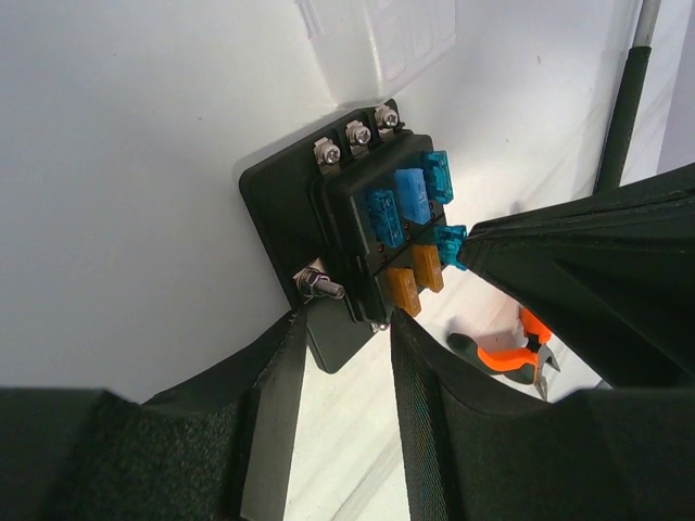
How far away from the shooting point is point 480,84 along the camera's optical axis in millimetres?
199

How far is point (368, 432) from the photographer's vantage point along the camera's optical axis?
0.199 metres

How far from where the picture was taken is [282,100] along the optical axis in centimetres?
12.9

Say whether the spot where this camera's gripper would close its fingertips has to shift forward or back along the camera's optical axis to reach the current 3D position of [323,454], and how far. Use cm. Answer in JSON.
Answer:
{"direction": "forward", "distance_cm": 3.0}

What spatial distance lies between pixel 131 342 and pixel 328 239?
0.068 metres

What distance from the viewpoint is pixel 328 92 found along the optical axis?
140 mm

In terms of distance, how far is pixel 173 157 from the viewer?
0.111m

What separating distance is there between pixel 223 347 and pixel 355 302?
0.160 feet

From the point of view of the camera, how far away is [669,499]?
29 mm

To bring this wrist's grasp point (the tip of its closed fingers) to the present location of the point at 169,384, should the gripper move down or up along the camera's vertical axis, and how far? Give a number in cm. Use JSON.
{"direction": "down", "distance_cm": 1.8}

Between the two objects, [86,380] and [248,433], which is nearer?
[248,433]

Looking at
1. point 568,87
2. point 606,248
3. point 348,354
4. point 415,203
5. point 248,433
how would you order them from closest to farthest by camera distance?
point 248,433 → point 606,248 → point 415,203 → point 348,354 → point 568,87

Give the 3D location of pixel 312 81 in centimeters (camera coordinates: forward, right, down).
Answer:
(13.5, -1.1, -5.7)

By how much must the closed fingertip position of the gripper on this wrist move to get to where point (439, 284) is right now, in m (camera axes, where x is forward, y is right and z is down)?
(0.012, 0.041, -0.009)

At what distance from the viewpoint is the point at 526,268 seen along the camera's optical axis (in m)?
0.145

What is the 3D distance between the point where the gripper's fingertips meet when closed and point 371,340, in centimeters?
4.3

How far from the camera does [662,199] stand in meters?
0.116

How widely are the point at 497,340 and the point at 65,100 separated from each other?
0.840 ft

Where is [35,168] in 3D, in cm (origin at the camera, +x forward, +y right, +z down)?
(9.1, -6.8, -2.0)

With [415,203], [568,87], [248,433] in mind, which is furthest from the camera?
[568,87]

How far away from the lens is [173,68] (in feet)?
0.347

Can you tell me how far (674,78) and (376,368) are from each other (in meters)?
0.494

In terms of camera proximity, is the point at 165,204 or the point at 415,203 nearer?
the point at 165,204

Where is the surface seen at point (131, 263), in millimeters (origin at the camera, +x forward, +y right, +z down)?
(109, -56, 0)

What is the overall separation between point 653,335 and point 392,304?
79 millimetres

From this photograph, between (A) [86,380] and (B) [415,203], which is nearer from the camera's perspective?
(A) [86,380]

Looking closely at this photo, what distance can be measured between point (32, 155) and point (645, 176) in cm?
53.7
